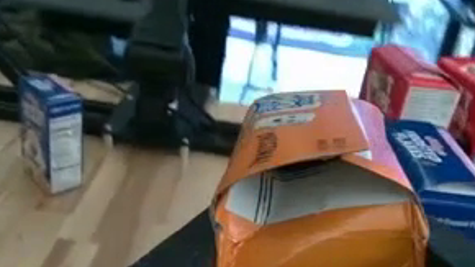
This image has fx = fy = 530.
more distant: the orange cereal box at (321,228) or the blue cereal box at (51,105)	the blue cereal box
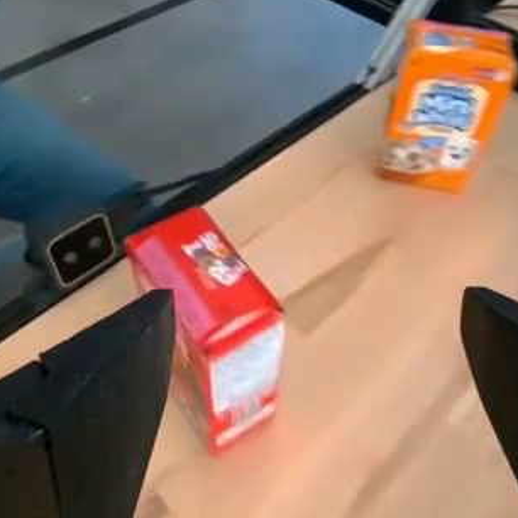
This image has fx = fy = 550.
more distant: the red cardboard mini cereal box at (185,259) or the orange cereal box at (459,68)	the orange cereal box
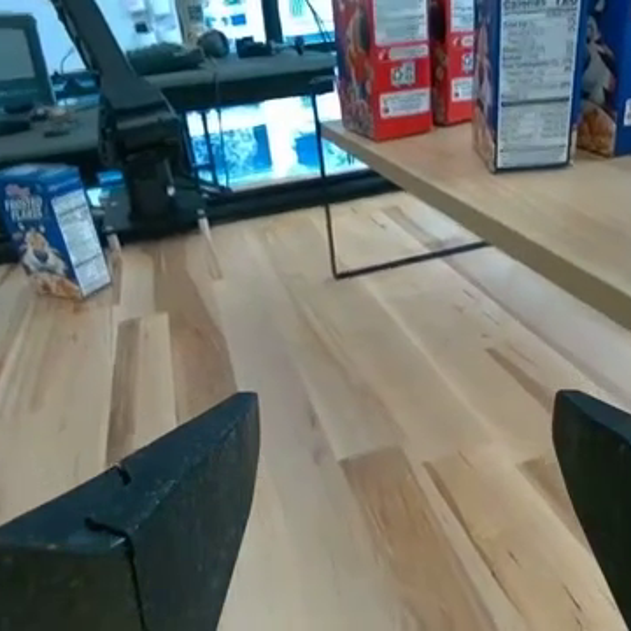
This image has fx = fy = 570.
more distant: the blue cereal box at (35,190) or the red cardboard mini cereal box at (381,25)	the blue cereal box
